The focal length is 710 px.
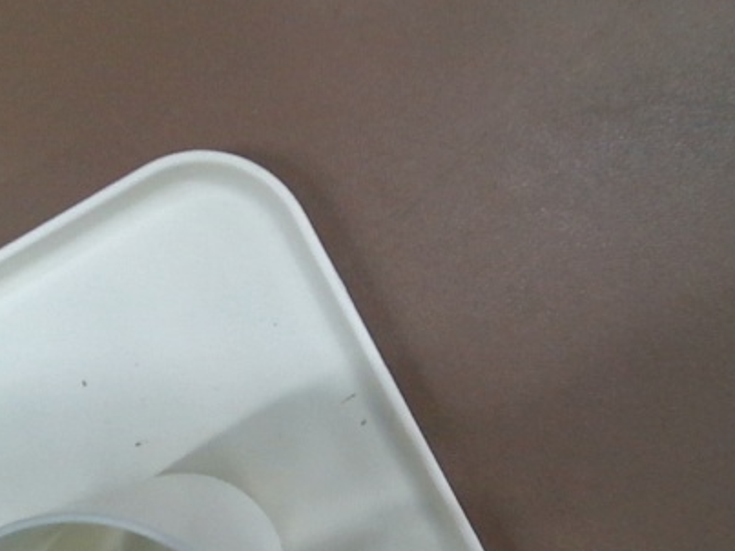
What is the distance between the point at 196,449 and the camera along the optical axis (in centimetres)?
20.2

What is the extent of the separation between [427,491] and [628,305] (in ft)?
0.26

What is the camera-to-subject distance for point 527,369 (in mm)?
208

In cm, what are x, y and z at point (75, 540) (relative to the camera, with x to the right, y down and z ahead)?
(-7.7, 7.0, 17.6)

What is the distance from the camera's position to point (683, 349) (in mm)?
208

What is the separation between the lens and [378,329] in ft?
0.68

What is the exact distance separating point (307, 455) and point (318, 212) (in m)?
0.07

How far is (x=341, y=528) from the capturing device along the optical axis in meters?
0.20

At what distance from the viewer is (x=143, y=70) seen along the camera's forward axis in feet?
0.70

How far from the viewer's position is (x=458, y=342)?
8.20 inches

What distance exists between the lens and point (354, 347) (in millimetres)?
204

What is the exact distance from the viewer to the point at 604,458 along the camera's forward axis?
0.21m

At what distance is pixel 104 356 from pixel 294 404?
0.06 m

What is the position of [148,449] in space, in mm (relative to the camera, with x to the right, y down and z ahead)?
(-65, 52, 203)

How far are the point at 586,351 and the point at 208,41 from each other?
0.473ft

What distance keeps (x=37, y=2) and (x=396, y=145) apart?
0.12 meters

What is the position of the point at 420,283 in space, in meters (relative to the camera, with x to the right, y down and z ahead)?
(0.015, 0.003, 0.209)

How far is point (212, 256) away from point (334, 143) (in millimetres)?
49
